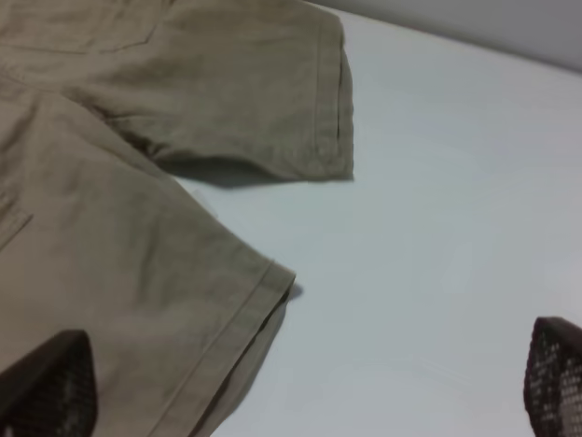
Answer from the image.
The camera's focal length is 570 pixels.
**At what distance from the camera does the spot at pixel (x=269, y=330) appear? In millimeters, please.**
391mm

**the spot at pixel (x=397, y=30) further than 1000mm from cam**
no

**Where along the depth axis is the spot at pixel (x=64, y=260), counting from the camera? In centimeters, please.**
39.1cm

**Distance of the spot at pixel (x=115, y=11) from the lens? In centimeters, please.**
55.3cm

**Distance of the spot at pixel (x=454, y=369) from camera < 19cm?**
no

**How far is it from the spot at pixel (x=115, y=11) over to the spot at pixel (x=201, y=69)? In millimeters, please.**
109mm

